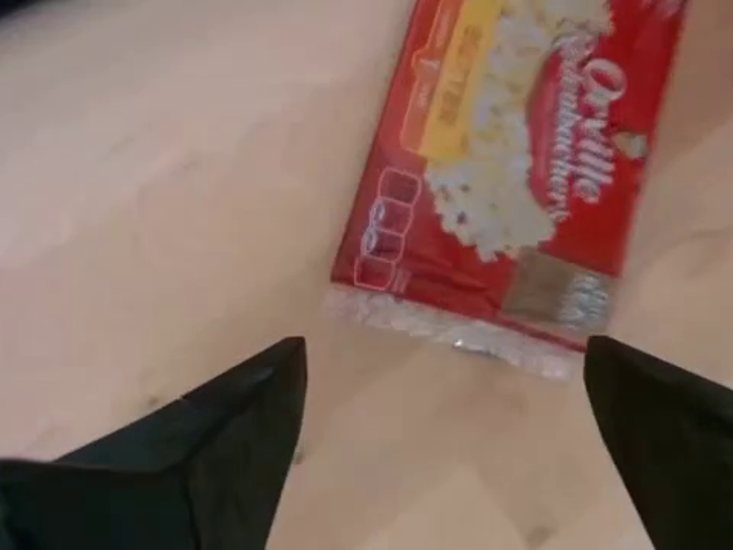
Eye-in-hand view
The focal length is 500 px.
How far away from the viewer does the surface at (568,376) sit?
about 18.3 cm
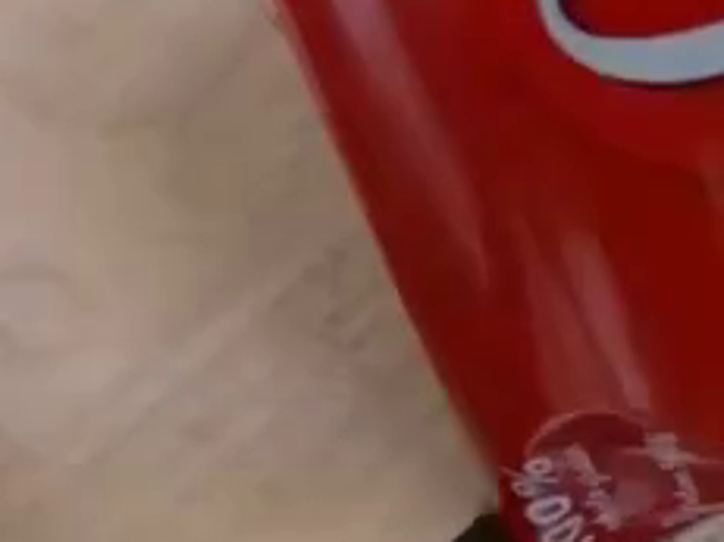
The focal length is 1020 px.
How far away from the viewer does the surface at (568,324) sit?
about 7.5 cm
